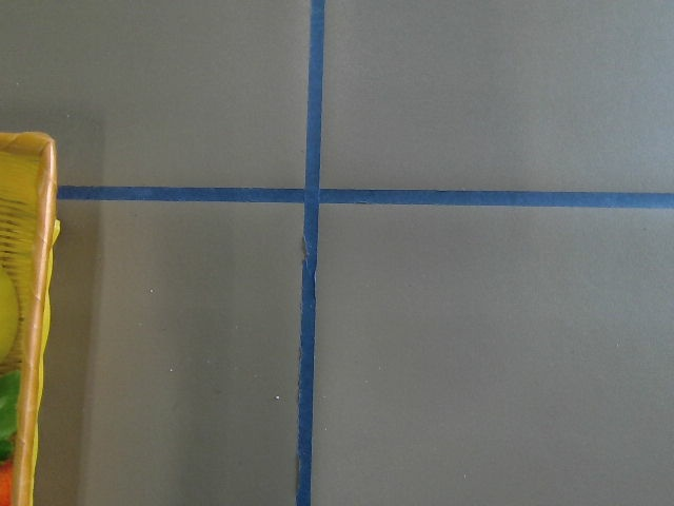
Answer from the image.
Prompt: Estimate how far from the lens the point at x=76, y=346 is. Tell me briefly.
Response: Relative to the camera, the point at x=76, y=346 sits at a depth of 34 cm.

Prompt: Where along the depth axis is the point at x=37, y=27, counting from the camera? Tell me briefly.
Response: Measured from the camera, the point at x=37, y=27 is 36 cm away.

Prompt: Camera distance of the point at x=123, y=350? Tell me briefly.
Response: The point at x=123, y=350 appears at a camera distance of 34 cm.

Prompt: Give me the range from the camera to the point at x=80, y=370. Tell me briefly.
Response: The distance between the lens and the point at x=80, y=370 is 34 cm.

